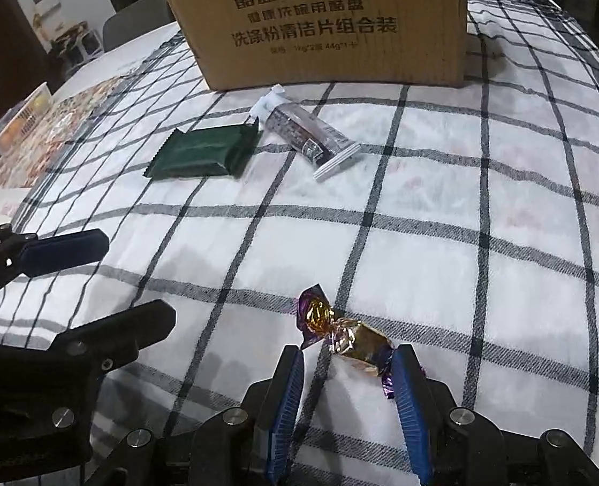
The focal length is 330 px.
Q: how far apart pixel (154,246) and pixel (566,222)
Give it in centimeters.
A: 24.6 cm
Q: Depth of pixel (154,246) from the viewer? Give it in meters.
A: 0.205 m
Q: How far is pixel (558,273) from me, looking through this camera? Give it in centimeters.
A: 12.0 cm
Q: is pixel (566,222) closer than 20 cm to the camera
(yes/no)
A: yes
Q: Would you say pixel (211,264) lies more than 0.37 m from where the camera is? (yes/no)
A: no
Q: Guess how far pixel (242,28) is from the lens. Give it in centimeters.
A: 22.5 cm
